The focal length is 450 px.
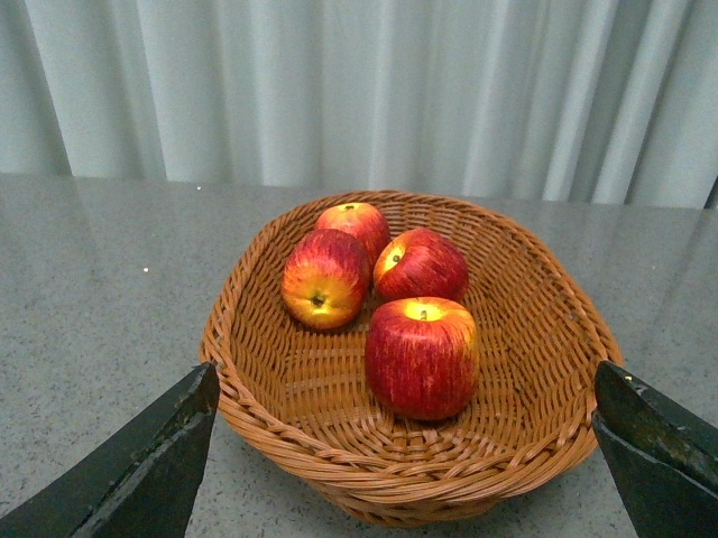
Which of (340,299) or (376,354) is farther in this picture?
(340,299)

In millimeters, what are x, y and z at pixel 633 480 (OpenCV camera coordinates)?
(53, 39, 85)

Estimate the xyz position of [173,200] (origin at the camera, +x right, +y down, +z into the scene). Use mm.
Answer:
(-252, -103, 607)

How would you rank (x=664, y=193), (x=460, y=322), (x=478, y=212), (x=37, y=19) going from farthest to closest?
1. (x=664, y=193)
2. (x=37, y=19)
3. (x=478, y=212)
4. (x=460, y=322)

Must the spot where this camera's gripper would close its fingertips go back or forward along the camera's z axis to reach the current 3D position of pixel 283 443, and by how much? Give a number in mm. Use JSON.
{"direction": "forward", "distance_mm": 79}

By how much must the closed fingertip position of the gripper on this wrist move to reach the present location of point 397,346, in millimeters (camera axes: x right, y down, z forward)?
(12, 17, 139)

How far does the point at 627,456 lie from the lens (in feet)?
0.283

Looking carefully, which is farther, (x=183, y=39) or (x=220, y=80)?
(x=220, y=80)

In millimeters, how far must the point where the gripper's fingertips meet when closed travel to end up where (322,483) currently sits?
95

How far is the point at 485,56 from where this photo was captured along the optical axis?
22.64 inches

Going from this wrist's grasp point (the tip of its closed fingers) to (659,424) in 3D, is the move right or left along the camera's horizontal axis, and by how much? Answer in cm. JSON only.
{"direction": "right", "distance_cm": 4.4}

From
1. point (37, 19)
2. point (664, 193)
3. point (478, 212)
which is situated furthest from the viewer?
point (664, 193)

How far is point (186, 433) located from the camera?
0.083 m

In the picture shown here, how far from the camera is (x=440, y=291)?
0.314m

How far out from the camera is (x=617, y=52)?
57.2cm

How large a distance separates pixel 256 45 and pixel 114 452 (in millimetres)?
618

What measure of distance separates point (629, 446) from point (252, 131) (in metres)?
0.658

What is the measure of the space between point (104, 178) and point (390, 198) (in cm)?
48.7

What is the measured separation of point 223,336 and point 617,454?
0.661 ft

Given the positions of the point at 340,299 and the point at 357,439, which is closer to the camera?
the point at 357,439

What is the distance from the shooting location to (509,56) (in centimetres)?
57.1

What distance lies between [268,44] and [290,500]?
1.807ft

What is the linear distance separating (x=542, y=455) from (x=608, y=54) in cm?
58.5

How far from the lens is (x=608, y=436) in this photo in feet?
0.299

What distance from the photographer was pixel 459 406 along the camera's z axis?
25.1 cm

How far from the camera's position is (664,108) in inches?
24.08

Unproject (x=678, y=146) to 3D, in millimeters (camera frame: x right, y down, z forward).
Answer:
(450, -182, 624)
